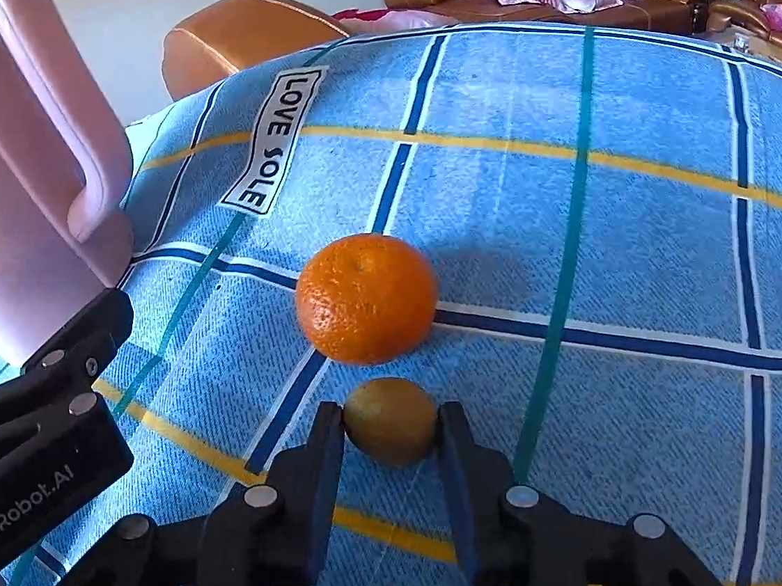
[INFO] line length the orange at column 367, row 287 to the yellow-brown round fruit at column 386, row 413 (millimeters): 39
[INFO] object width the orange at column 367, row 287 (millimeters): 46
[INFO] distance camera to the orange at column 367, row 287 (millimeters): 130
